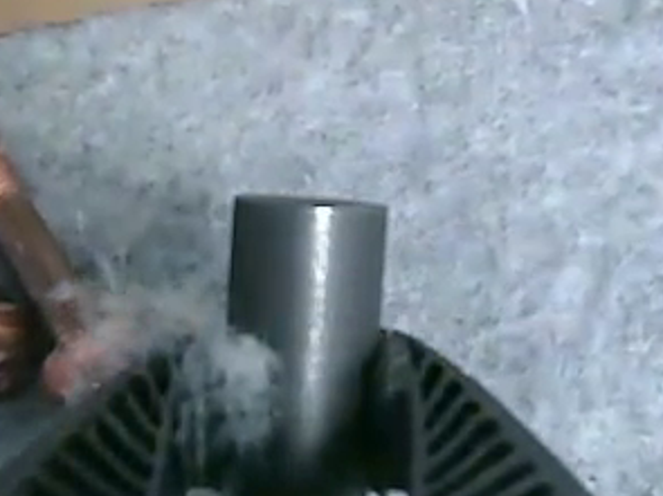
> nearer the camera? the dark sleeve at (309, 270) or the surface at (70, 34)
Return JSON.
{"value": "dark sleeve at (309, 270)"}
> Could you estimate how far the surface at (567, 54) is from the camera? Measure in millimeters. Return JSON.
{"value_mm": 199}
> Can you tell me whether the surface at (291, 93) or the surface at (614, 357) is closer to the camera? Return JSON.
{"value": "surface at (614, 357)"}
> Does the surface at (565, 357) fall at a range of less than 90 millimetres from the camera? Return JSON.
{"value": false}
